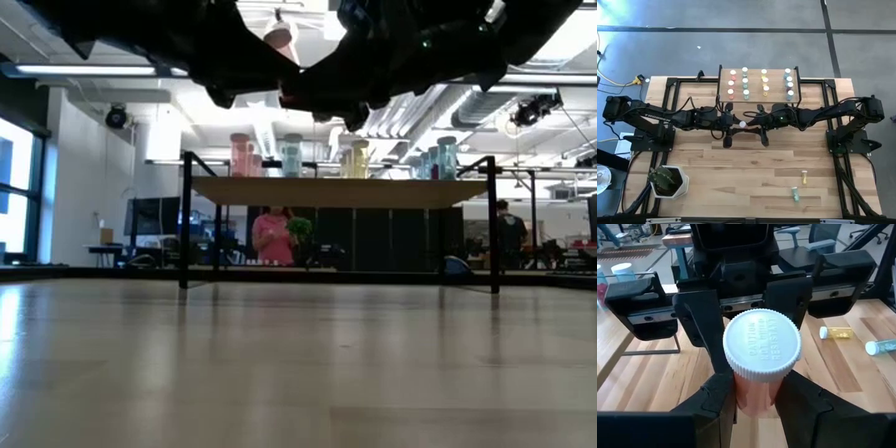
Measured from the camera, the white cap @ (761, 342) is 6.8 cm away.
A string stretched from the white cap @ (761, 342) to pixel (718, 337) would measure 7.6 cm.
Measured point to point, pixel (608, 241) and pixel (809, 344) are 580.9 cm apart.
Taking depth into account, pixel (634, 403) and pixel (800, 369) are 30.0 cm apart.
